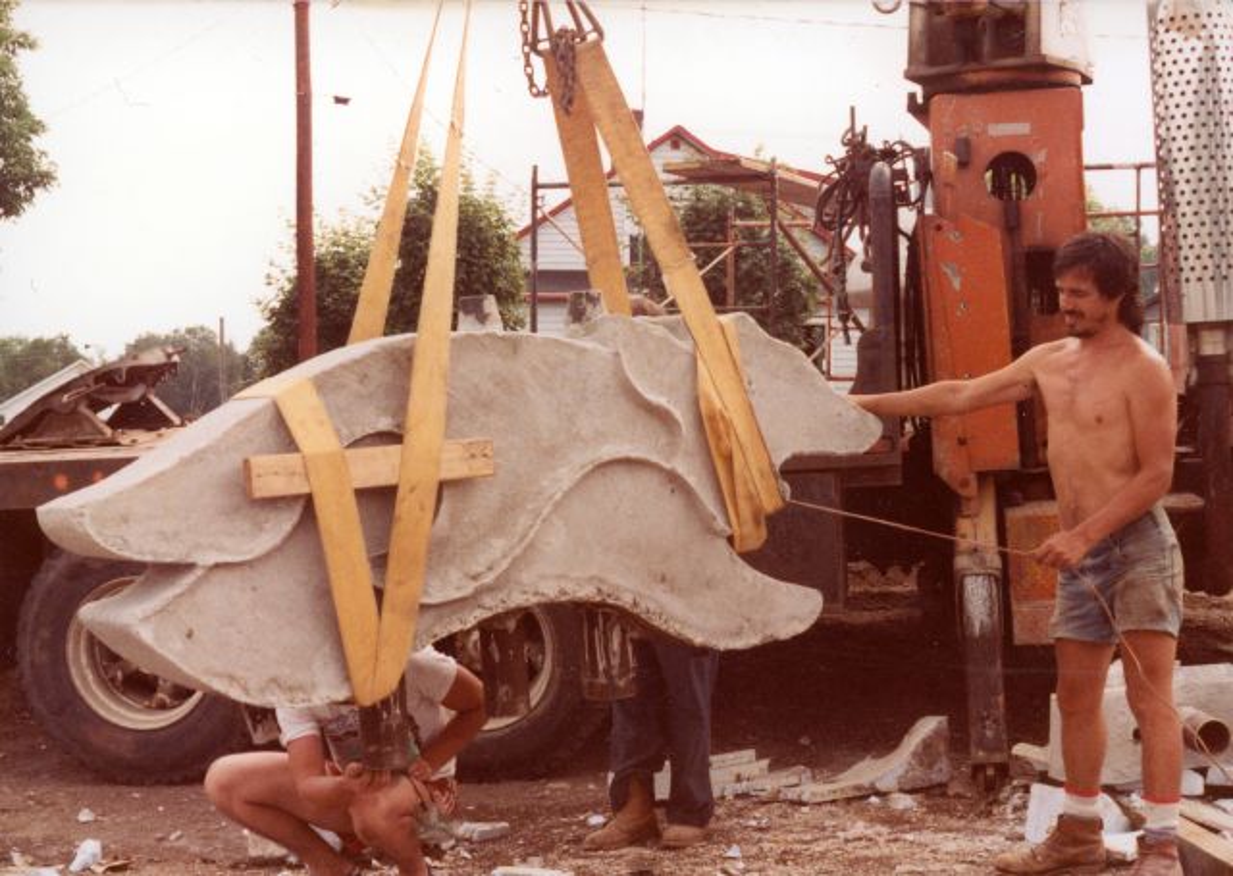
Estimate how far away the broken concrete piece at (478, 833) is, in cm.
612.5
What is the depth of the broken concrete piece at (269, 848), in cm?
591.4
